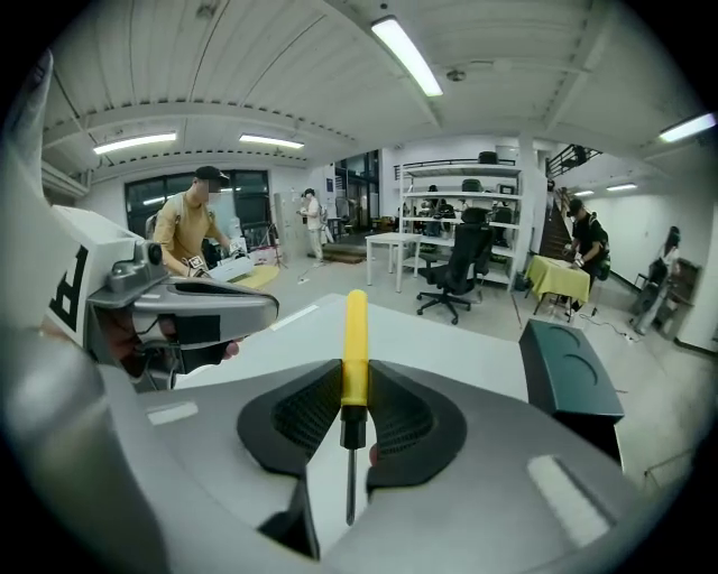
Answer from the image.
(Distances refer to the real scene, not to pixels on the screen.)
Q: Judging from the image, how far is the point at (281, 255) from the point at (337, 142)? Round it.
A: The real-world distance between the point at (281, 255) and the point at (337, 142) is approximately 3.0 metres.
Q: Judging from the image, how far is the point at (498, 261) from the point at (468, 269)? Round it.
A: The real-world distance between the point at (498, 261) and the point at (468, 269) is approximately 1.9 metres.
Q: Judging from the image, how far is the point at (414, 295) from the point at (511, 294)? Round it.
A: The real-world distance between the point at (414, 295) and the point at (511, 294) is approximately 1.6 metres.
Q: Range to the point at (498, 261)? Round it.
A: The estimated depth of the point at (498, 261) from the camera is 2.6 metres.
